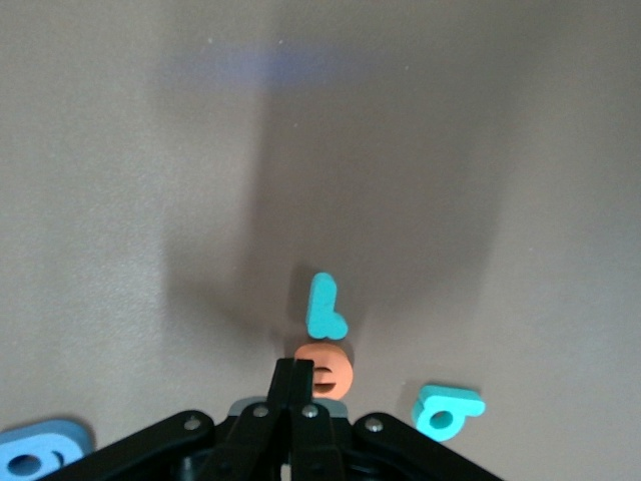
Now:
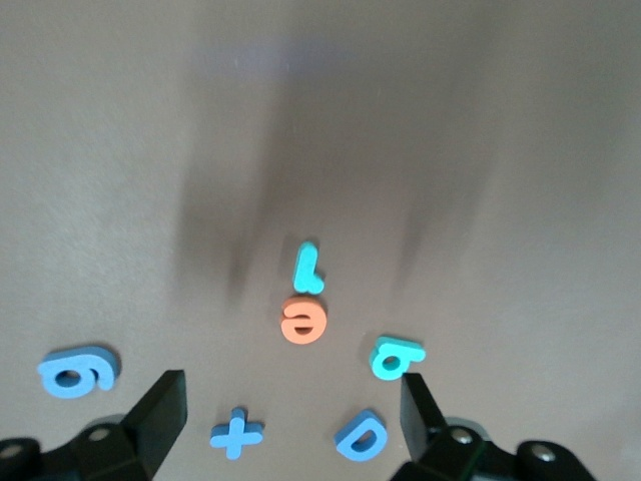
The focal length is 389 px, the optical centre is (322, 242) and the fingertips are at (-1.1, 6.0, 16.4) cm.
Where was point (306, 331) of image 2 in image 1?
[327, 388]
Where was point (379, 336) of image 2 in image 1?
[423, 385]
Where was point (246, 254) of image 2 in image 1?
[244, 291]
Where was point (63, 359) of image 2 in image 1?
[19, 440]
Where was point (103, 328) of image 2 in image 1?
[70, 396]
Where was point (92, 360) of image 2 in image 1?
[55, 440]
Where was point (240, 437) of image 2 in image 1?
out of view
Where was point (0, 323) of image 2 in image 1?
out of view
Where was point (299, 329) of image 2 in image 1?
[319, 385]
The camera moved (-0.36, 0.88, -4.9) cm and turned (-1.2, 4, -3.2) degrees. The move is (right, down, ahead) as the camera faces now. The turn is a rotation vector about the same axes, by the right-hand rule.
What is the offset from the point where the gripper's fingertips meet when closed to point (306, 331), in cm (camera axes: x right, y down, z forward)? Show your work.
In image 1: (327, 388)
Lens distortion: small
With the camera's turn undone = (327, 388) rotated by (1.2, -4, 3.2) degrees = (292, 378)
Shift in y = 378 - 331 = 47 px
Pixels from centre = 378 - 242 = 136 px
Depth = (focal length * move down - pixels from centre * move ahead) / shift = (389 * 0.88 - 136 * (-4.9)) / 47 = (342.32 - (-666.4)) / 47 = 1008.72 / 47 = 21.5 cm
Right of the camera = (x - centre x) * depth / focal length = (306 - 322) * 21.5 / 389 = -0.9 cm
Down from the camera = (y - centre y) * depth / focal length = (331 - 242) * 21.5 / 389 = 4.9 cm
From the fingertips = (right, down, depth) - fingertips = (-0.9, 4.9, 21.5) - (-1.1, 6.0, 16.4) = (0.2, -1.1, 5.1) cm
Would closing now pinch that exact spot? no
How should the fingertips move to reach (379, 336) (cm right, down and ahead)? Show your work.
In image 1: (423, 385)
Lens distortion: small
With the camera's turn undone = (423, 385) rotated by (1.2, -4, 3.2) degrees = (386, 378)
Shift in y = 378 - 336 = 42 px
Pixels from centre = 378 - 242 = 136 px
Depth = (focal length * move down - pixels from centre * move ahead) / shift = (389 * 0.88 - 136 * (-4.9)) / 42 = (342.32 - (-666.4)) / 42 = 1008.72 / 42 = 24.0 cm
Right of the camera = (x - centre x) * depth / focal length = (379 - 322) * 24.0 / 389 = 3.5 cm
Down from the camera = (y - centre y) * depth / focal length = (336 - 242) * 24.0 / 389 = 5.8 cm
From the fingertips = (right, down, depth) - fingertips = (3.5, 5.8, 24.0) - (-1.1, 6.0, 16.4) = (4.6, -0.2, 7.6) cm
Would closing now pinch that exact spot? no
